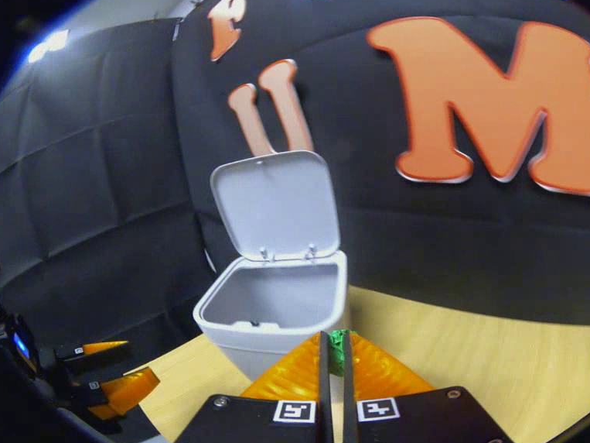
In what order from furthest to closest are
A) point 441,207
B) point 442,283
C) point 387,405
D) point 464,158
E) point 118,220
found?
1. point 118,220
2. point 442,283
3. point 441,207
4. point 464,158
5. point 387,405

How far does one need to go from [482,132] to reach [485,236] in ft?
0.581

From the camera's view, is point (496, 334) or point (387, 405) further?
point (496, 334)

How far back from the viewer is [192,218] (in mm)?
690

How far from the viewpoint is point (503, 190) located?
241 mm

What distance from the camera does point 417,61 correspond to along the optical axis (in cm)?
21.2

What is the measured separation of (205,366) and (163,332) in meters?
0.362

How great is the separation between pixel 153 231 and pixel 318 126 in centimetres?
52.7

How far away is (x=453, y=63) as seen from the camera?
18.6 centimetres

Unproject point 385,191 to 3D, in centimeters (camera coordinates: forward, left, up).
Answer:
(32.9, -12.7, 4.8)

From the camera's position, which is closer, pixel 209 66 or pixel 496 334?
pixel 496 334

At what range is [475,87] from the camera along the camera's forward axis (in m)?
0.187

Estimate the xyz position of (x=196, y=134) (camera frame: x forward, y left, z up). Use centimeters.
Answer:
(51.5, 23.7, 22.9)

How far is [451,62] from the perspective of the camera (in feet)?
0.611

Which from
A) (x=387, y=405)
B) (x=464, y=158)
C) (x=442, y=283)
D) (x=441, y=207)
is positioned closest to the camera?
(x=387, y=405)

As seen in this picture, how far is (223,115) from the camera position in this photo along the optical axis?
42.4 cm

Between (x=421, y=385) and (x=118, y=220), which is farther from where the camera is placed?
(x=118, y=220)

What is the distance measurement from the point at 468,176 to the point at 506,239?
0.425ft

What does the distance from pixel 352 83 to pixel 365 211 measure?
21.1 cm

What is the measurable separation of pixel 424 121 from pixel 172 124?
0.659m

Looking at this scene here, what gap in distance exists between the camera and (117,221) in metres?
0.507

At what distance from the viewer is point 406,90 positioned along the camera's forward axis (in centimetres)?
24.6

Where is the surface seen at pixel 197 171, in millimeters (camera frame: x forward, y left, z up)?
(582, 250, 142)
